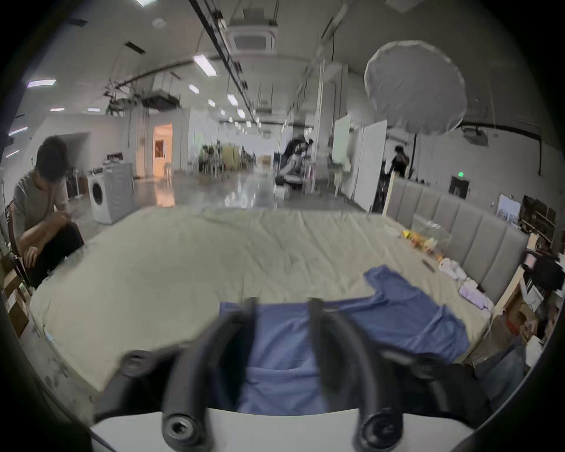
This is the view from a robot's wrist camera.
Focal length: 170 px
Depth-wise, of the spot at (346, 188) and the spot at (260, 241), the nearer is the spot at (260, 241).
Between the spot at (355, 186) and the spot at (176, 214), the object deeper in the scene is the spot at (355, 186).
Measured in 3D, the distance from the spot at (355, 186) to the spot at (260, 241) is 136.1 inches.
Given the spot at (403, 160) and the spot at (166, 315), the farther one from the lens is the spot at (403, 160).
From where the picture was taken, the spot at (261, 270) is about 20.7 inches away.
